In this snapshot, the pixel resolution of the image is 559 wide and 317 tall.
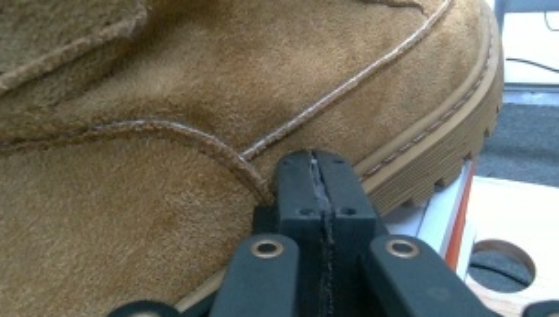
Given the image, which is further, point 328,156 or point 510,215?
point 510,215

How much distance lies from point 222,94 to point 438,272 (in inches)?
2.89

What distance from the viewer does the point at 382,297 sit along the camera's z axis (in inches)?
2.60

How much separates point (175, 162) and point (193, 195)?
0.035ft

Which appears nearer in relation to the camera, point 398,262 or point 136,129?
point 398,262

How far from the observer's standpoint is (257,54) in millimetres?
121

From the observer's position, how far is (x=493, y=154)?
49.86 inches

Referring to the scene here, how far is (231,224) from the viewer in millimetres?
95

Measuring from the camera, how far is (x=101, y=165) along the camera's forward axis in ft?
0.343

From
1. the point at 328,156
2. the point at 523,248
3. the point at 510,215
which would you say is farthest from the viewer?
the point at 510,215

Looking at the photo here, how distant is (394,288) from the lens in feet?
0.202

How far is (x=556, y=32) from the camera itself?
1706mm

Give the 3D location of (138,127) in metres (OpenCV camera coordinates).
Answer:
(-0.037, -0.008, 0.105)

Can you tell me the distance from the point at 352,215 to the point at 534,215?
33.6 centimetres

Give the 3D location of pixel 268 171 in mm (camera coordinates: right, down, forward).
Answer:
(-3, 3, 105)

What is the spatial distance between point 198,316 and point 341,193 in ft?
0.129

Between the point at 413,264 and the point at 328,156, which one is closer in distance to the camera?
the point at 413,264

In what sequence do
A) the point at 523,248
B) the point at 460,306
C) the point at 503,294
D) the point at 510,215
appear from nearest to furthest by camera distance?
the point at 460,306, the point at 503,294, the point at 523,248, the point at 510,215

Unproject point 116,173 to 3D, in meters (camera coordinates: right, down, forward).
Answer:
(-0.044, 0.004, 0.106)

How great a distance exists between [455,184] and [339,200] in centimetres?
10.1

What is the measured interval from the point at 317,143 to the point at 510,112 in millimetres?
1512

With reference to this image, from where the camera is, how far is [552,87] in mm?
1451

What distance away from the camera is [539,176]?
1.165 meters
